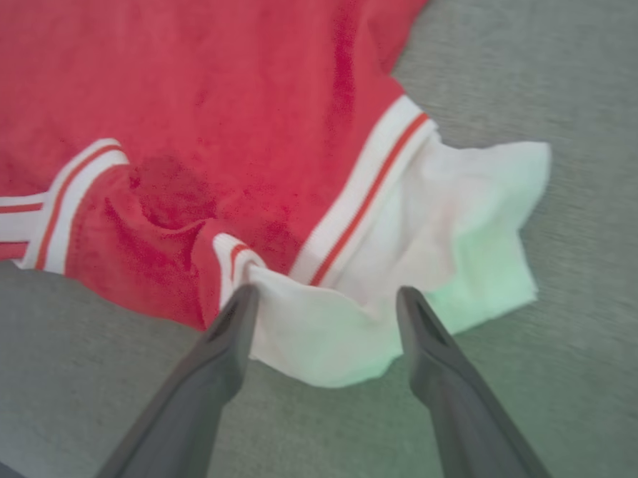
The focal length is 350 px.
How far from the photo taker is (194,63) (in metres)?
0.20

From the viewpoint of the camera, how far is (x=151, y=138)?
0.621 feet

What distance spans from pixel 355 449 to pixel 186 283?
102 millimetres

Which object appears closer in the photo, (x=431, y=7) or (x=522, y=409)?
(x=522, y=409)

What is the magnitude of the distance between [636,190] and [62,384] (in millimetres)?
283

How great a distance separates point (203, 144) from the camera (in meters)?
0.18

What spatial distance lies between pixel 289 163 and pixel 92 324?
0.417 feet

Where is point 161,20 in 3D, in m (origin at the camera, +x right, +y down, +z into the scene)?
(-0.089, -0.124, 0.206)

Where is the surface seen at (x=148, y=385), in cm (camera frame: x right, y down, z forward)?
(-8.0, 6.9, 16.2)

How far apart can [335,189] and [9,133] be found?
0.645 ft

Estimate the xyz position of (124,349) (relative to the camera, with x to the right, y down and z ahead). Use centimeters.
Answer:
(-9.4, 5.4, 16.8)

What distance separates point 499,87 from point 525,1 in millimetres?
58

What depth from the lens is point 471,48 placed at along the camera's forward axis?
0.18 meters

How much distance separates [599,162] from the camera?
156 millimetres

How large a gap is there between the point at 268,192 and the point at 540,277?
0.12 meters

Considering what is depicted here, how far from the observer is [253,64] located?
18.7 centimetres

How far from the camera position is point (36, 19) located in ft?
0.75

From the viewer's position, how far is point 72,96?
20.7cm

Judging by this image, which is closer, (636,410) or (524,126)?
(636,410)

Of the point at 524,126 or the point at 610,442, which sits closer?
the point at 610,442

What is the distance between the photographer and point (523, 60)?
0.18m
